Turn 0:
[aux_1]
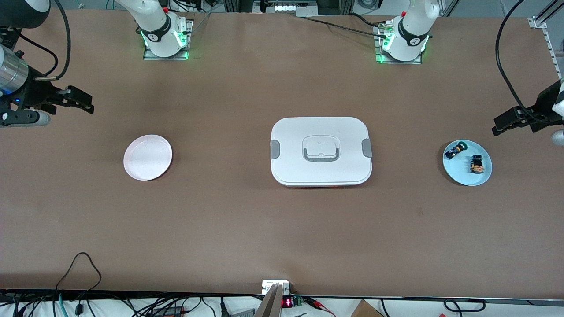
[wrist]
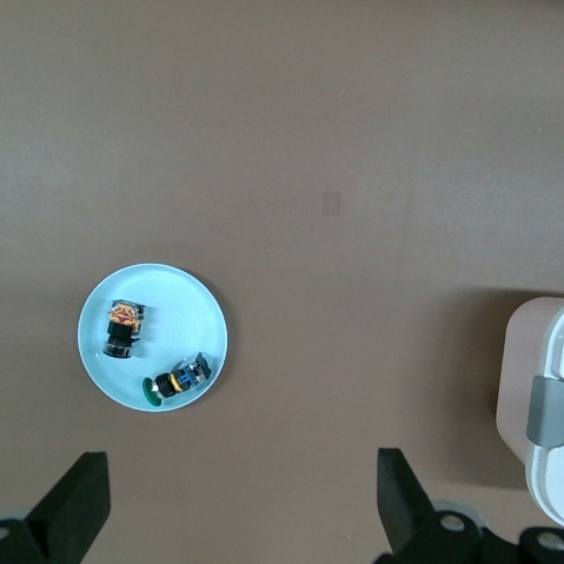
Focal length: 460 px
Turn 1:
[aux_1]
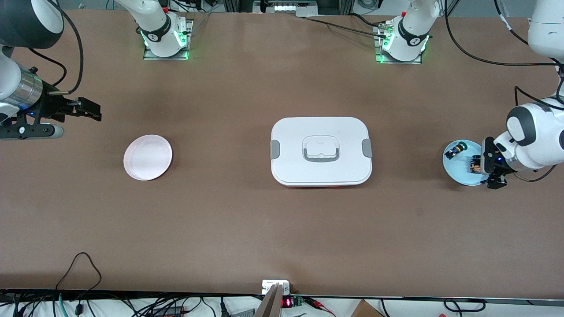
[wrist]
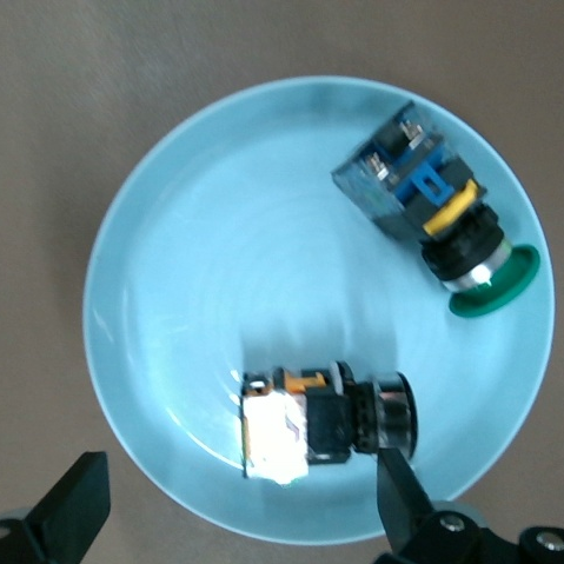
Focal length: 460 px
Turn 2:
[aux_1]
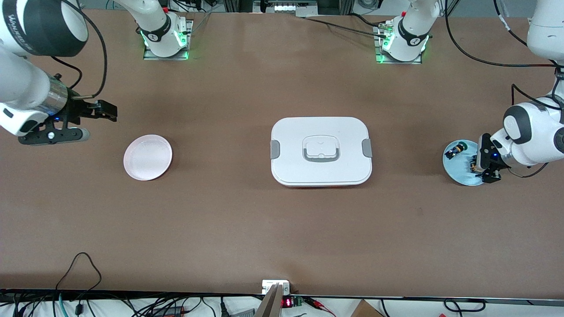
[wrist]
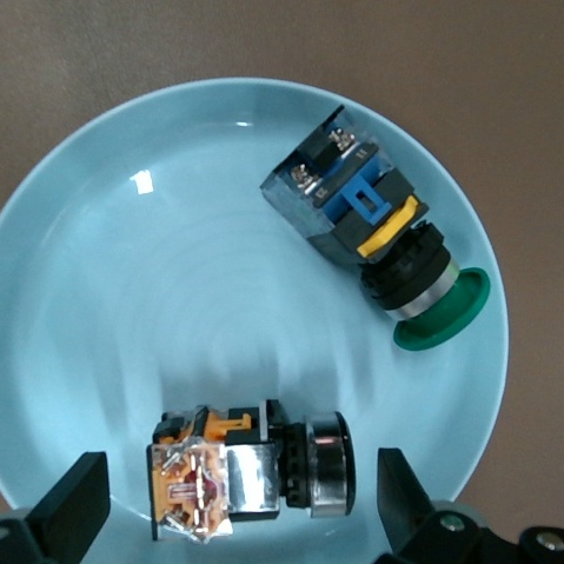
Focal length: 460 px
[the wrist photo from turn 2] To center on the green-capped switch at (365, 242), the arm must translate right.
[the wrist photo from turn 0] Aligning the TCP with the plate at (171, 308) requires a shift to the left.
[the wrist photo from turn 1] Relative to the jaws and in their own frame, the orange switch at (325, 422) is 29 millimeters right, 11 millimeters up and 7 millimeters forward.
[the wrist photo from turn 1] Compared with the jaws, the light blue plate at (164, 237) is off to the left.
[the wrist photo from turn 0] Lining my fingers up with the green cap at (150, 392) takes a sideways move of 141 millimeters left.
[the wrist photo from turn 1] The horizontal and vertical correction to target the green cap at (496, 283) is 93 millimeters right and 63 millimeters up.
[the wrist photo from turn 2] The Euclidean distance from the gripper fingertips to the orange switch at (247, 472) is 18 millimeters.
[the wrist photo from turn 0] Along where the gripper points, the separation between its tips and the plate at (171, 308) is 410 millimeters.
